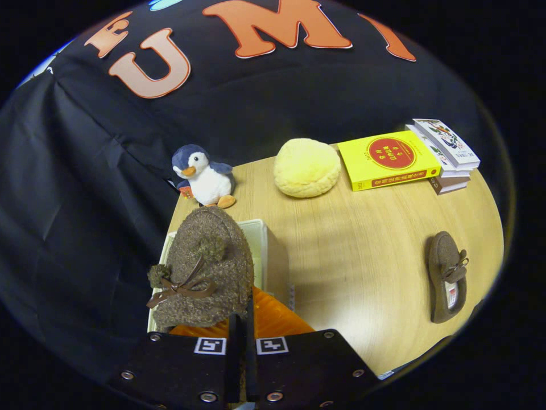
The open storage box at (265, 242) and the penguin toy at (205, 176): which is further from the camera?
The penguin toy
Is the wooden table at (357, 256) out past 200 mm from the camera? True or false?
True
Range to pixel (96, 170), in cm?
~51.7 cm
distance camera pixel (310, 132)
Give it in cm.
~58.4 cm
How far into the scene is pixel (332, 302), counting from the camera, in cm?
~30.0 cm
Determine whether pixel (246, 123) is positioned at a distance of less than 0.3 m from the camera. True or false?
False
